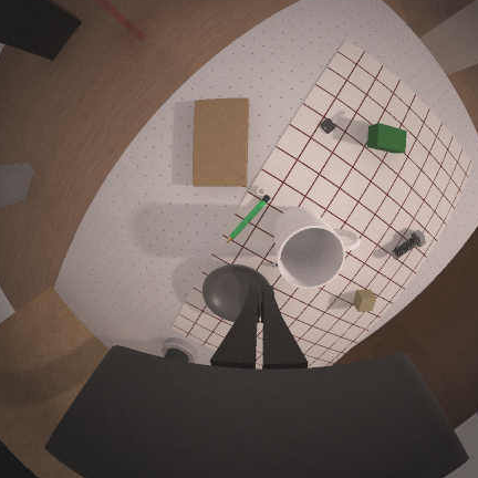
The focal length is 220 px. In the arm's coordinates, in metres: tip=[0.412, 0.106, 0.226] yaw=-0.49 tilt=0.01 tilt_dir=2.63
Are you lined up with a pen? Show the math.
Pen: pixel (248, 218)
Where the gripper would land: (263, 221)
Error right in the picture: about -0.024 m
Error up in the picture: about 0.007 m
Picture right, in the arm's axes = (cos(yaw), sin(yaw)) = (cos(-0.49), sin(-0.49)) = (0.882, -0.471)
Picture up, in the arm's axes = (-sin(yaw), cos(yaw)) = (0.471, 0.882)
Move = error right * picture right + error up * picture up = -0.024 * (0.882, -0.471) + 0.007 * (0.471, 0.882) = (-0.018, 0.017) m
Goal = tip + move = (0.412, 0.106) + (-0.018, 0.017) = (0.394, 0.123) m
Distance to move = sqrt((-0.018)^2 + 0.017^2) = 0.025 m
Lined up (within 0.02 m)? 0.025 >= 0.02, so no
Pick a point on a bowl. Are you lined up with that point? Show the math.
Bowl: pixel (230, 289)
Where the gripper would land: (263, 221)
Error right in the picture: about -0.057 m
Error up in the picture: about -0.130 m
Picture right, in the arm's axes = (cos(yaw), sin(yaw)) = (cos(-0.49), sin(-0.49)) = (0.882, -0.471)
Picture up, in the arm's axes = (-sin(yaw), cos(yaw)) = (0.471, 0.882)
Move = error right * picture right + error up * picture up = -0.057 * (0.882, -0.471) + (-0.130) * (0.471, 0.882) = (-0.112, -0.088) m
Goal = tip + move = (0.412, 0.106) + (-0.112, -0.088) = (0.300, 0.018) m
Distance to move = sqrt((-0.112)^2 + (-0.088)^2) = 0.142 m
Lined up (within 0.02 m)? 0.142 >= 0.02, so no
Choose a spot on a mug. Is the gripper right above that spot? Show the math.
Mug: pixel (310, 248)
Where the gripper would land: (263, 221)
Error right in the picture: about 0.081 m
Error up in the picture: about -0.045 m
Picture right, in the arm's axes = (cos(yaw), sin(yaw)) = (cos(-0.49), sin(-0.49)) = (0.882, -0.471)
Picture up, in the arm's axes = (-sin(yaw), cos(yaw)) = (0.471, 0.882)
Move = error right * picture right + error up * picture up = 0.081 * (0.882, -0.471) + (-0.045) * (0.471, 0.882) = (0.050, -0.078) m
Goal = tip + move = (0.412, 0.106) + (0.050, -0.078) = (0.462, 0.028) m
Distance to move = sqrt(0.050^2 + (-0.078)^2) = 0.093 m
Lined up (within 0.02 m)? 0.093 >= 0.02, so no
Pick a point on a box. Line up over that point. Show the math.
Box: pixel (220, 142)
Where the gripper would land: (263, 221)
Error right in the picture: about -0.067 m
Error up in the picture: about 0.125 m
Picture right, in the arm's axes = (cos(yaw), sin(yaw)) = (cos(-0.49), sin(-0.49)) = (0.882, -0.471)
Picture up, in the arm's axes = (-sin(yaw), cos(yaw)) = (0.471, 0.882)
Move = error right * picture right + error up * picture up = -0.067 * (0.882, -0.471) + 0.125 * (0.471, 0.882) = (0.000, 0.142) m
Goal = tip + move = (0.412, 0.106) + (0.000, 0.142) = (0.412, 0.248) m
Distance to move = sqrt(0.000^2 + 0.142^2) = 0.142 m
Already lined up (within 0.02 m)? 0.142 >= 0.02, so no
